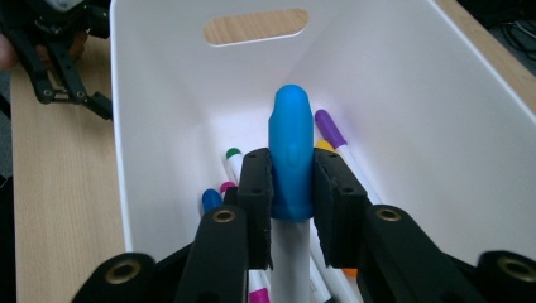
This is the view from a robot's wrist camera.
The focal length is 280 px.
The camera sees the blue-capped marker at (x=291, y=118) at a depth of 10cm.
